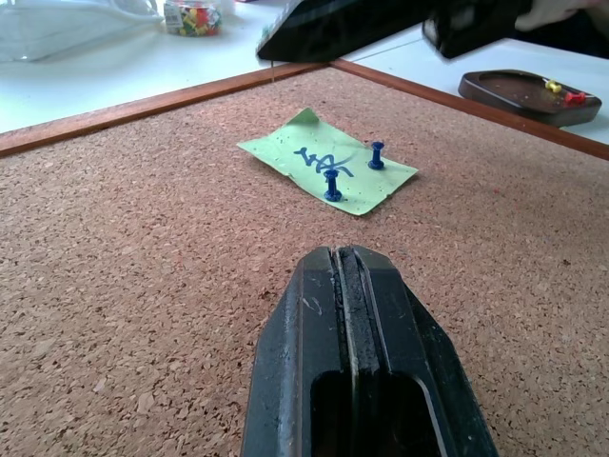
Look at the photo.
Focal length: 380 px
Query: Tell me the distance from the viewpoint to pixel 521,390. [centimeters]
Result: It's roughly 9.9 cm from the lens.
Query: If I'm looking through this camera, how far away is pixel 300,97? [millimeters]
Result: Pixel 300,97 sits about 247 mm away.
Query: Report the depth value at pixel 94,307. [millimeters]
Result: The depth is 108 mm.
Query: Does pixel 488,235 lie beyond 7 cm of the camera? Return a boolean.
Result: True
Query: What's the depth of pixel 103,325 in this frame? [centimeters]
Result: 10.4 cm or so.
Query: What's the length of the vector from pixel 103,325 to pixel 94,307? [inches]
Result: It comes to 0.3 in.
